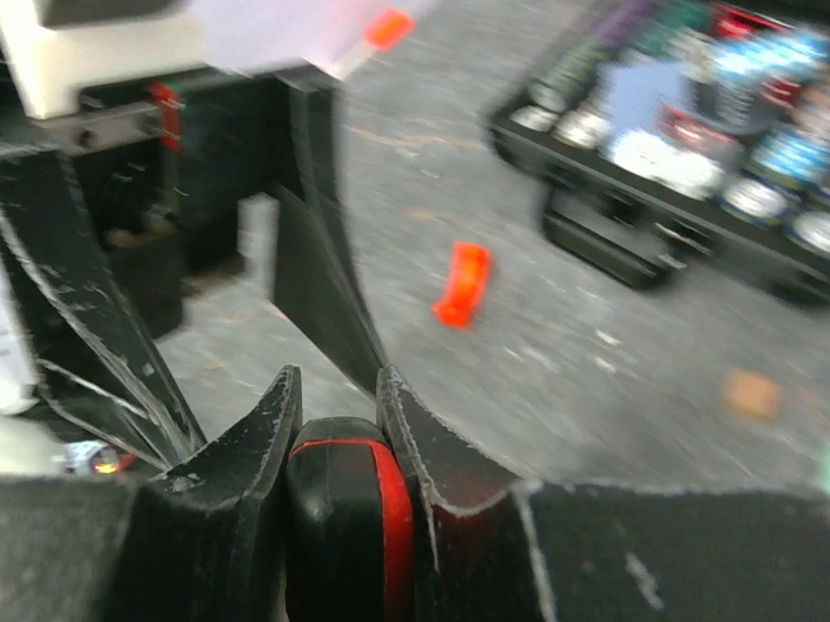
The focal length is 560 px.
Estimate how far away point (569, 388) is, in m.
0.457
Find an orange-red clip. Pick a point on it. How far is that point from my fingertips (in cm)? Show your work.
Where the fingertips would meet: pixel (342, 376), depth: about 15.0 cm
Orange-red clip: pixel (471, 259), depth: about 52.6 cm
Ahead = object depth - fingertip depth = 52.6 - 15.0 = 37.6 cm
Right of the fingertips: about 11.7 cm
Down from the fingertips: about -6.7 cm
Total distance = sqrt(ahead^2 + right^2 + down^2) = sqrt(37.6^2 + 11.7^2 + (-6.7)^2) = 39.9 cm
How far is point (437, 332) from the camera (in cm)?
52.8
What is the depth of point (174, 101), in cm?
17.2
